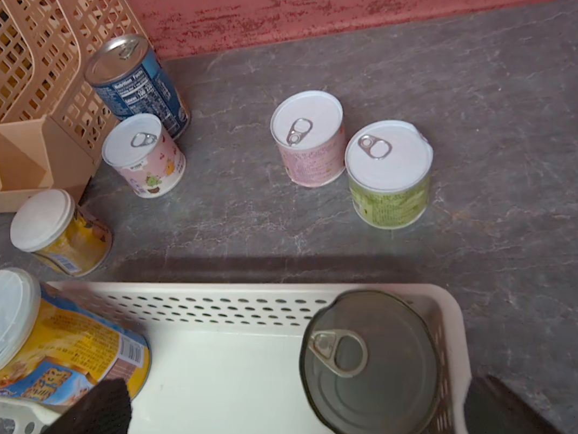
How far should the end effector advance along its axis to be level with the steel-topped can at pixel x=126, y=76?
Answer:
Estimated 36.0cm.
which direction should the robot hand go, and how much, to face the steel-topped can at pixel x=126, y=76 straight on
Answer:
Needs 19.0cm left and 1.4cm up to point at the steel-topped can at pixel x=126, y=76.
Looking at this frame, how far are the fingertips from the pink tin at pixel x=306, y=127?
Answer:
29.4cm, roughly.
Report the distance the basket at pixel x=224, y=427 lies ahead of the fingertips along the gripper's heading.
Answer:
Around 12.0cm forward.
Does the basket at pixel x=224, y=427 sit on the left-hand side of the gripper in this picture?
Answer:
Yes.
Gripper vs the basket at pixel x=224, y=427 in the camera picture: move up or move down to point straight at it?
Answer:
Looks like down.
